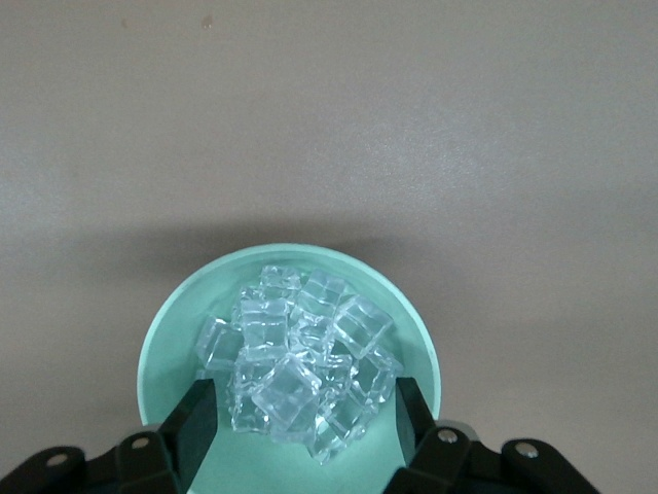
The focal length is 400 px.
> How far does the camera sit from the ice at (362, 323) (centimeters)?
19.8
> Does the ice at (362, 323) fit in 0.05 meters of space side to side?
yes
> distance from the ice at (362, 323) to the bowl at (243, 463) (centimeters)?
9.6
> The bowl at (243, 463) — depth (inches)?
8.0
